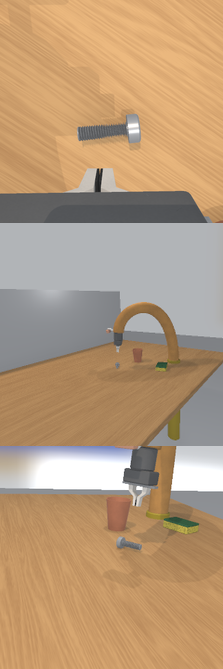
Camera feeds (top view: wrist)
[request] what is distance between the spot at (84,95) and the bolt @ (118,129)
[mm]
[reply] 55 mm.
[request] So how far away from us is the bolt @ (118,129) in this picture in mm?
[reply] 232 mm.
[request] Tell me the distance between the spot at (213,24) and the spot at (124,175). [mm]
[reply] 192 mm.
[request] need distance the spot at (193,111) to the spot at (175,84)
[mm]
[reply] 36 mm.
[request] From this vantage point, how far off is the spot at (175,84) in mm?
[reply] 247 mm.
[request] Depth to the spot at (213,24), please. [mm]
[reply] 240 mm.
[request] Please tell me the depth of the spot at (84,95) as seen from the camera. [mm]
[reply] 249 mm.
